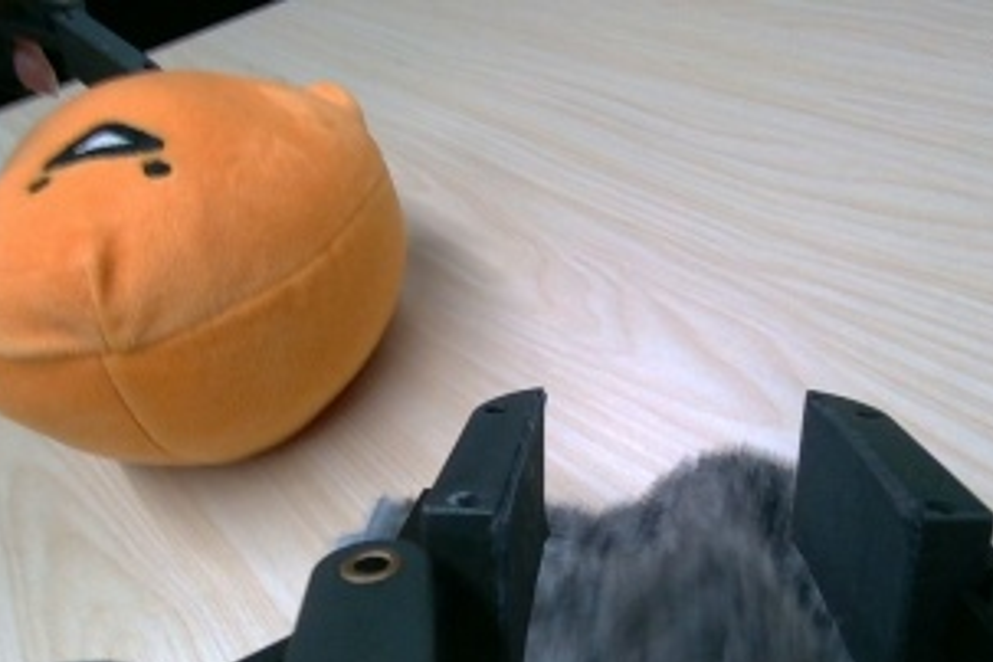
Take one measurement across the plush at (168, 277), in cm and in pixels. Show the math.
True span ≈ 10.7 cm
Edges: (168, 70), (168, 463)
Span in the image = 463 − 70 = 393 px
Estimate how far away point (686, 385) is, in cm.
22.0
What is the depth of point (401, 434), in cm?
22.2
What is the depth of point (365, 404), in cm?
23.4
